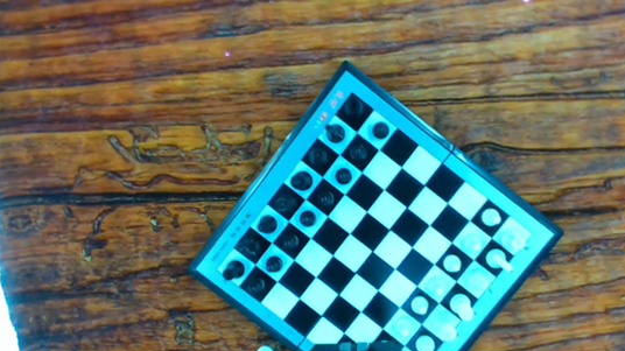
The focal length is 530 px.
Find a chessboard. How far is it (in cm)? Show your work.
Location: (378, 245)
Endpoints: (267, 166), (480, 331)
Apparent size = √((480 − 267)² + (331 − 166)²) = 269 px
True size ≈ 21.7 cm
Distance = focal length × true size / apparent size = 530 × 21.7 / 269 = 42.8 cm
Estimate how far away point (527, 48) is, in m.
0.422
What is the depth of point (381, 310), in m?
0.428
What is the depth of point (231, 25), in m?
0.426
